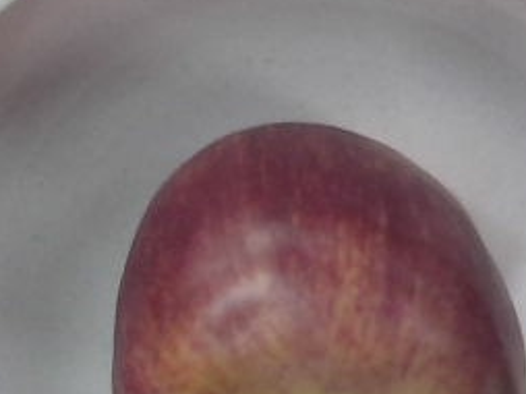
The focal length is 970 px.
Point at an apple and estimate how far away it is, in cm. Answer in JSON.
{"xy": [319, 345], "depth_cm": 14.3}
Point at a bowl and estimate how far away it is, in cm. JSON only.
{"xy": [437, 21], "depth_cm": 18.8}
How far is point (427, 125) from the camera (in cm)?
20.1
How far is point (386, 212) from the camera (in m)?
0.156
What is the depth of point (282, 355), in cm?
14.4
